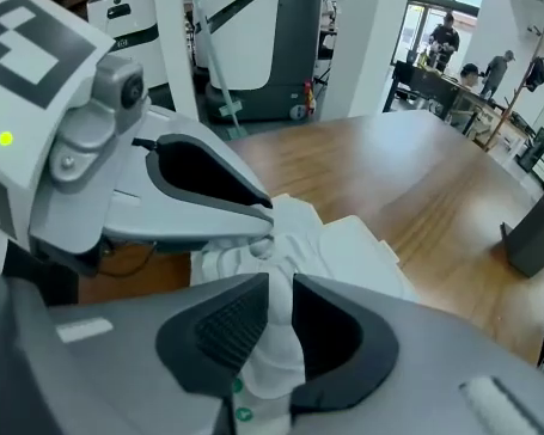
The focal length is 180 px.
How far does the camera sit from the point at x=309, y=190 (centimeters)?
Answer: 22.9
What depth does the camera see the point at x=151, y=59 at (centimeters)?
Answer: 76.6
does the point at x=322, y=38 sit closer to the lens than the point at x=187, y=279 does
Answer: nope
Say how far the point at x=151, y=59 is from the point at x=309, y=190. I need it in centimeters.
Answer: 138.4
Range to the point at x=370, y=228 (centimeters)?
Answer: 19.8
When you look at this photo, can you tell me which of the two, the point at x=177, y=145 or the point at x=129, y=258, is positioned farther away from the camera that took it?
Answer: point at x=129, y=258
Please determine how far apart the point at x=322, y=38 and the point at x=187, y=279 are. I need it in centimeters.
Answer: 195.6
